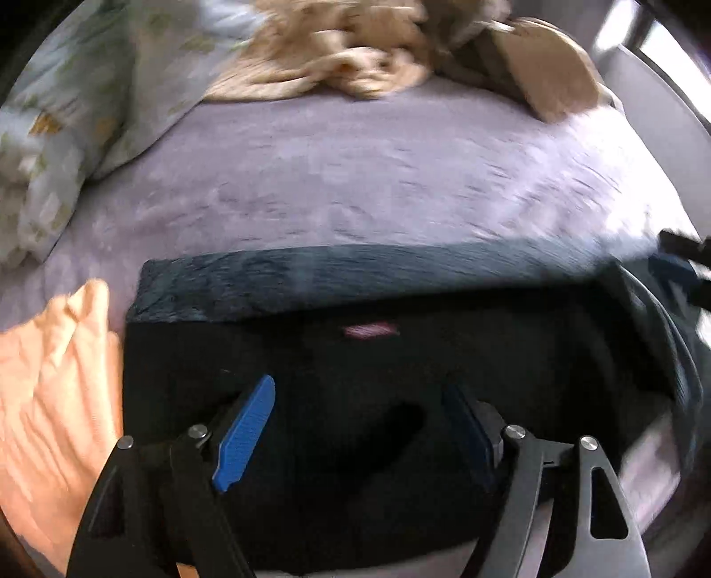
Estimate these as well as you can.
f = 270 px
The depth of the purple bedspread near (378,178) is 20.5 centimetres.
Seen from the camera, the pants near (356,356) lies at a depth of 14.3 centimetres.
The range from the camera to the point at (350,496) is 11.4 centimetres.
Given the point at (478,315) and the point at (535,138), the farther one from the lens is the point at (535,138).
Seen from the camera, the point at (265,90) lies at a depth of 23.7 centimetres.
